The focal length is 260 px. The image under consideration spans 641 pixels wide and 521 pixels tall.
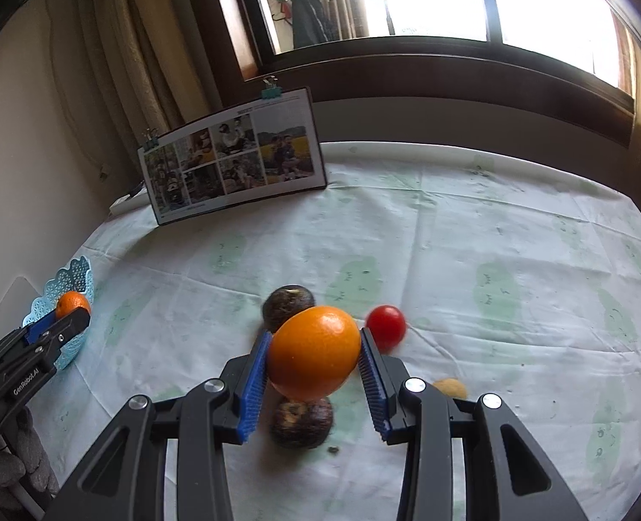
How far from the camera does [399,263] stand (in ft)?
0.735

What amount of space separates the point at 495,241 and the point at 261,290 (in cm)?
23.4

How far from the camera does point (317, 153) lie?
330 millimetres

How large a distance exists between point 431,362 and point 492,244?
0.140 m

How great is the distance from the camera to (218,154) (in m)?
0.335

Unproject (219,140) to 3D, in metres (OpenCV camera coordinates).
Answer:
(-0.143, -0.171, 0.325)

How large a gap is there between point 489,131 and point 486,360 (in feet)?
1.965

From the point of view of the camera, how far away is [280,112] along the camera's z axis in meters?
0.306

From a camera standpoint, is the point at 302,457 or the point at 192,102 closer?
the point at 302,457

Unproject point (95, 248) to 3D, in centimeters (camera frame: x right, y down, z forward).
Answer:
(-48.8, -3.0, 41.3)

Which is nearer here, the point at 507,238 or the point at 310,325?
the point at 310,325

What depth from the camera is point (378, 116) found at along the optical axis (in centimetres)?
58.8

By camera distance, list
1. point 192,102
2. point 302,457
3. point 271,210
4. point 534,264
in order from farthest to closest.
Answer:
point 192,102 → point 271,210 → point 534,264 → point 302,457

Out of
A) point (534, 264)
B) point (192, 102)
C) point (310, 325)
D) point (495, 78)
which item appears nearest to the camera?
point (310, 325)

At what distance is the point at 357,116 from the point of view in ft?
1.996

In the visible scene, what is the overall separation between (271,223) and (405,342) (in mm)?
211

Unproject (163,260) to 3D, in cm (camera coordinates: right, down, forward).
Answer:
(-21.1, -0.1, 30.8)

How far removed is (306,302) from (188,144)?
0.308 m

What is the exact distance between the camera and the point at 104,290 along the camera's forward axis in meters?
0.293

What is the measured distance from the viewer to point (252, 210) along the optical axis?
34.5 cm

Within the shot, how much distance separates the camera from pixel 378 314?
16.7 centimetres

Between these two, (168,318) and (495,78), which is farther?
(495,78)

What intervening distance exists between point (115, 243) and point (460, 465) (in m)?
0.579
